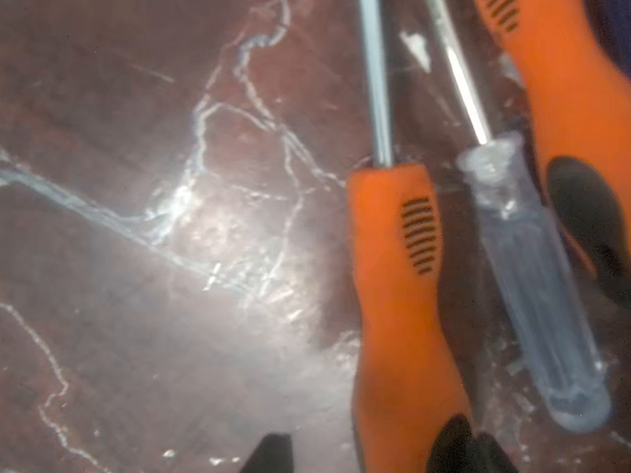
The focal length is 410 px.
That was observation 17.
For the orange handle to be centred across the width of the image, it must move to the left.
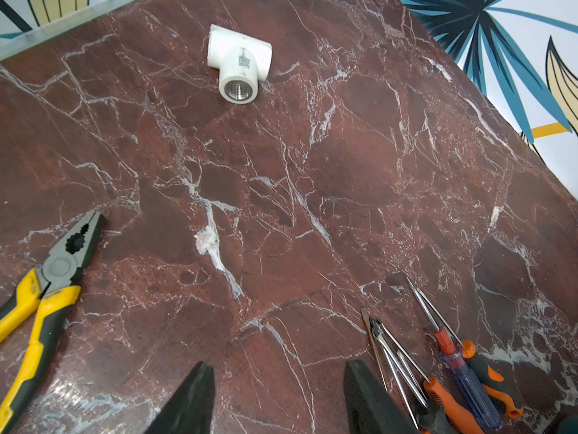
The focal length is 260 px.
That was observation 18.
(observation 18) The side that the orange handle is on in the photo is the right.
